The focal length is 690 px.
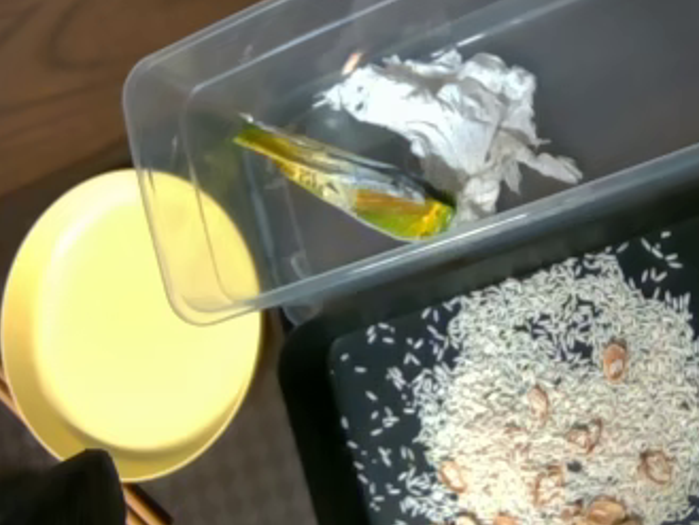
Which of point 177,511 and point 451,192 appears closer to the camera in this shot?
point 451,192

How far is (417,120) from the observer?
359 mm

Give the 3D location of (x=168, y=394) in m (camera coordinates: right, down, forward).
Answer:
(-0.108, 0.080, 0.441)

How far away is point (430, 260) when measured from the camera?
34.2 cm

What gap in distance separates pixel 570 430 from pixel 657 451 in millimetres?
44

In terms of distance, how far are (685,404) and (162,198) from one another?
0.895 feet

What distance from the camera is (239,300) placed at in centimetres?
32.4

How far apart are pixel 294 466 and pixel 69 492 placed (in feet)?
1.080

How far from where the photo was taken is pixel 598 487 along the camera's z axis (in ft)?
1.103

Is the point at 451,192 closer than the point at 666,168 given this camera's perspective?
No

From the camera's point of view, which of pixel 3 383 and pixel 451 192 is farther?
pixel 3 383

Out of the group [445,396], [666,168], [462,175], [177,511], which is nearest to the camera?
[666,168]

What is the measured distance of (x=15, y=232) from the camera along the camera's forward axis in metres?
0.498

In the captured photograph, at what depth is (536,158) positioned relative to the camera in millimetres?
353

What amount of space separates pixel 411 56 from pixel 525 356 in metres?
0.175

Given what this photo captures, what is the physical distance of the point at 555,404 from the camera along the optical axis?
34.8 centimetres

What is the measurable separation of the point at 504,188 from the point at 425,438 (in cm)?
14.3

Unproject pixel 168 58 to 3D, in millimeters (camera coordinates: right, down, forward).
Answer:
(-82, -95, 335)

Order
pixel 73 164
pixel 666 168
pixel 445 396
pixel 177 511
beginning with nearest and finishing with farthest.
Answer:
1. pixel 666 168
2. pixel 445 396
3. pixel 177 511
4. pixel 73 164

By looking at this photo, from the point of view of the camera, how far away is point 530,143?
1.160 feet

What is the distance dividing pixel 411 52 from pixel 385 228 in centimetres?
9.9

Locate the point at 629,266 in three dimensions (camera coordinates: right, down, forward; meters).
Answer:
(0.144, 0.002, 0.338)

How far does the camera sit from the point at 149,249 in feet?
1.484
